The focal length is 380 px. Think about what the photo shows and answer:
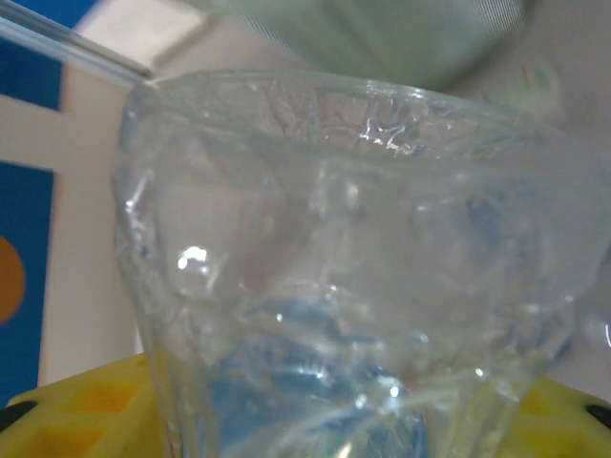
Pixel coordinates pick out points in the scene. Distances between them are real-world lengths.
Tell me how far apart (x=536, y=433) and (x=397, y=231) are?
0.380ft

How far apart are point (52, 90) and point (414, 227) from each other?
735 millimetres

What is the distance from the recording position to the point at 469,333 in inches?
6.84

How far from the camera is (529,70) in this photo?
1.031 ft

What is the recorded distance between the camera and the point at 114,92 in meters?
0.744

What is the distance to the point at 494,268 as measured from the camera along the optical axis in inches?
7.02

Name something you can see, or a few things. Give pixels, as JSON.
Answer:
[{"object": "crumpled clear bottle", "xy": [353, 267]}]

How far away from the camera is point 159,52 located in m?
0.722

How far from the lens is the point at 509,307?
0.594 ft

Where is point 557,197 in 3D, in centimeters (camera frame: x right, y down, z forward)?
(13.1, -1.7, 19.2)

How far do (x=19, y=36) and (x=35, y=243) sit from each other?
13.57 inches

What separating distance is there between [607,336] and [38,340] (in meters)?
0.729

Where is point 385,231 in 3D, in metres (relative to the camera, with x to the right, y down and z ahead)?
(0.037, 0.001, 0.169)

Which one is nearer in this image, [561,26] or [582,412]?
[582,412]

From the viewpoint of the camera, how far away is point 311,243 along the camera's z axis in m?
0.162

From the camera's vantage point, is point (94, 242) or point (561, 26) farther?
point (94, 242)

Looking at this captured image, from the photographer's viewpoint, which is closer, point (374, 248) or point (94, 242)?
point (374, 248)

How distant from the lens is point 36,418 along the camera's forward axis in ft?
0.194
